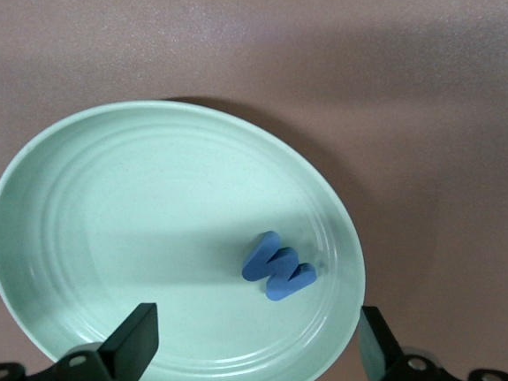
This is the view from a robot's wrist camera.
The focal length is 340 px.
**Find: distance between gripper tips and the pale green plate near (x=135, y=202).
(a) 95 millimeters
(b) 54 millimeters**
a

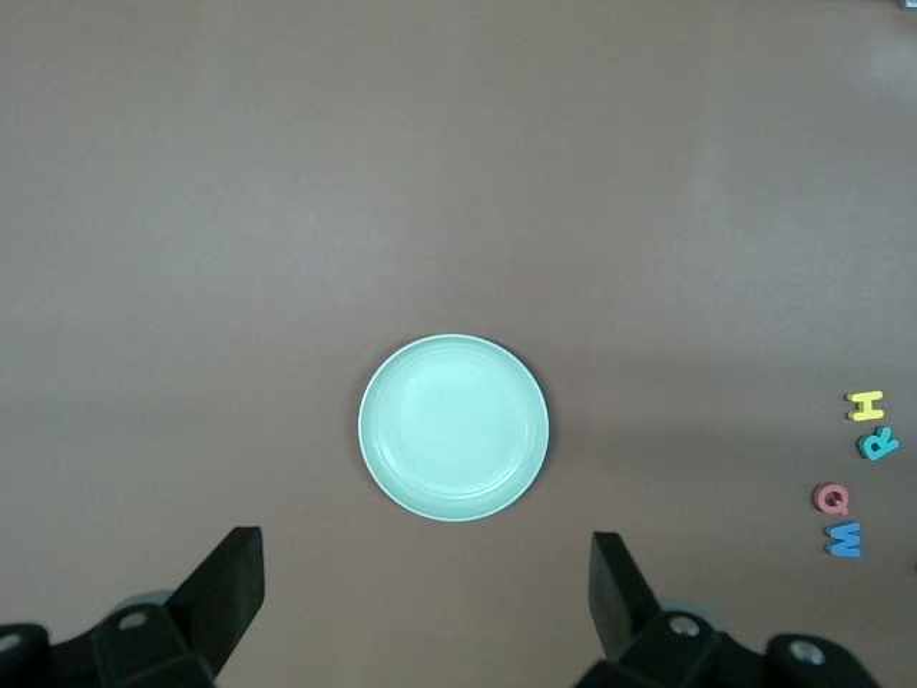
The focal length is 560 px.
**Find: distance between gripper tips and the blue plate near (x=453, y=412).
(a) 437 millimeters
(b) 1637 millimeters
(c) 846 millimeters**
a

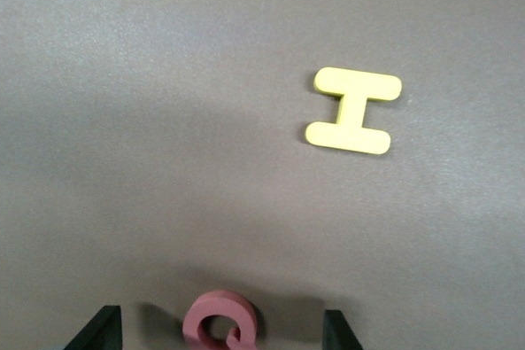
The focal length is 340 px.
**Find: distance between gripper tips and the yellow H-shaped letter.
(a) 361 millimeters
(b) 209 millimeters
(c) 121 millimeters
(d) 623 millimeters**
c

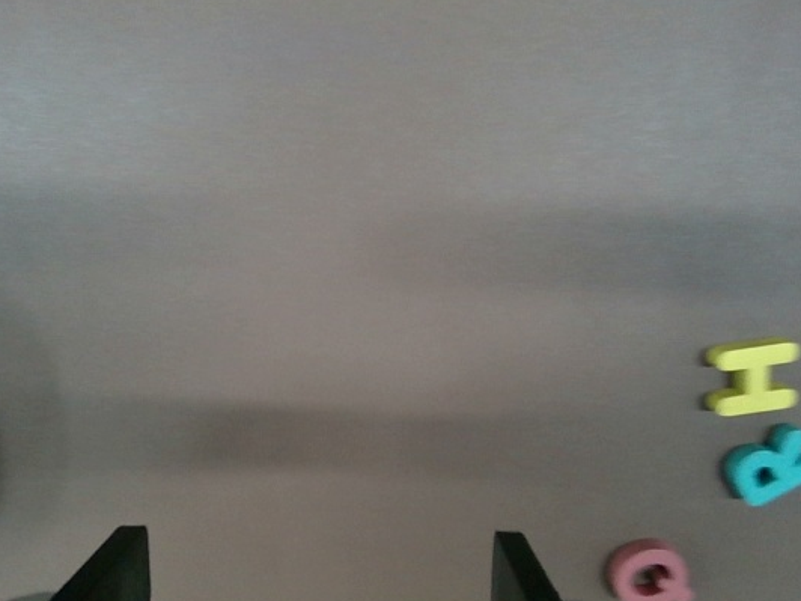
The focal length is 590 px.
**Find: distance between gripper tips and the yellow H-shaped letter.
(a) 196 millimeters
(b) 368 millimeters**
a

